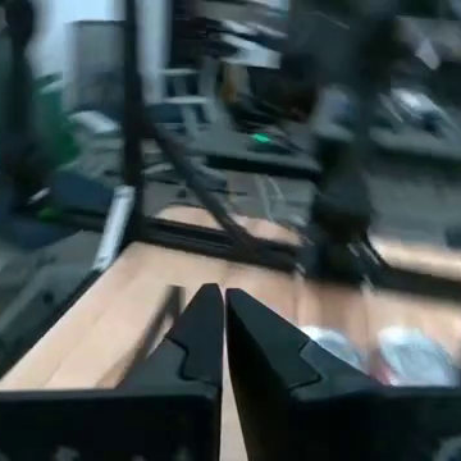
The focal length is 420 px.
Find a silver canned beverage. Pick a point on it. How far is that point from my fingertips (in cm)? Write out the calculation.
Where the fingertips would meet: pixel (233, 301), depth ≈ 10.9 cm
Silver canned beverage: pixel (411, 364), depth ≈ 30.2 cm
Forward = object depth - fingertip depth = 30.2 - 10.9 = 19.3 cm
Right of the fingertips ≈ 15.0 cm
Down from the fingertips ≈ 7.9 cm
Straight-line distance = sqrt(forward^2 + right^2 + down^2) = sqrt(19.3^2 + 15.0^2 + 7.9^2) = 25.7 cm
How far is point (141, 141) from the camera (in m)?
0.691
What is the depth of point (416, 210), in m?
3.081
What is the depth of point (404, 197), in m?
3.305
